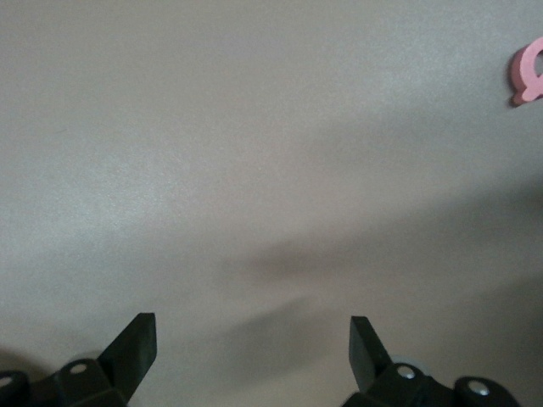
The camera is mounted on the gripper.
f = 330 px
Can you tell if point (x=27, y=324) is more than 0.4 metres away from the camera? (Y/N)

N

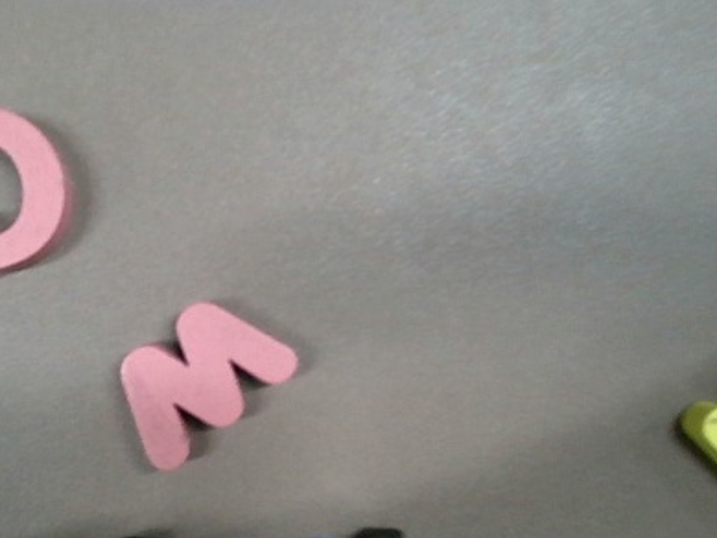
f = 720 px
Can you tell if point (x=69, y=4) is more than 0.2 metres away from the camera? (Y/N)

N

